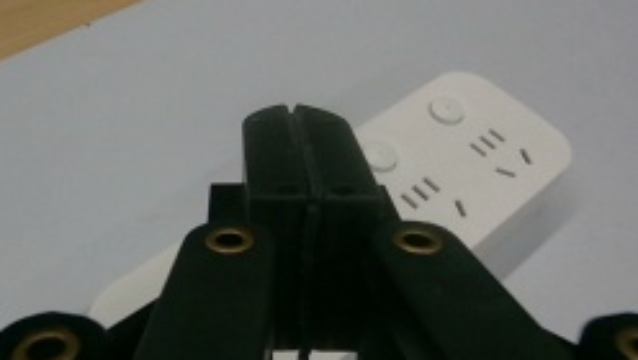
what depth is the spot at pixel [592, 178] at

Somewhere near 11.1 inches.

What's the camera depth reading for the spot at pixel [122, 32]?

12.3 inches from the camera.

What distance is there between the spot at pixel [160, 173] and the spot at pixel [546, 57]?

About 8.9 inches.

Need the closer of the spot at pixel [160, 173] and the spot at pixel [248, 50] to the camera.

The spot at pixel [160, 173], by the look of it.

Which sits closer to the camera, the spot at pixel [595, 273] or the spot at pixel [546, 57], in this frame?

It looks like the spot at pixel [595, 273] is nearer.

Camera distance of the spot at pixel [21, 132]?

10.3 inches or so.

